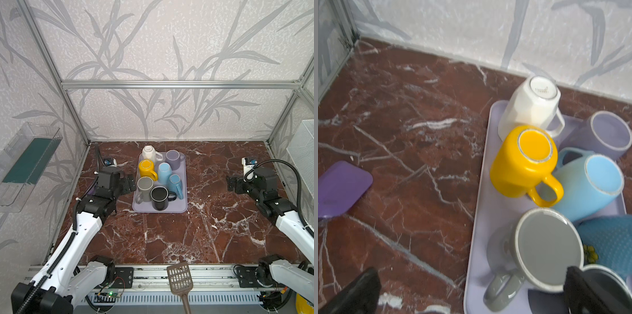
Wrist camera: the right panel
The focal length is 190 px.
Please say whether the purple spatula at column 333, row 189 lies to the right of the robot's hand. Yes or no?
No
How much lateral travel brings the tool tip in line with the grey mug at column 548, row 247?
Looks like 8.1 cm to the right.
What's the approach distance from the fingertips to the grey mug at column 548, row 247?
Estimated 8.0 cm.
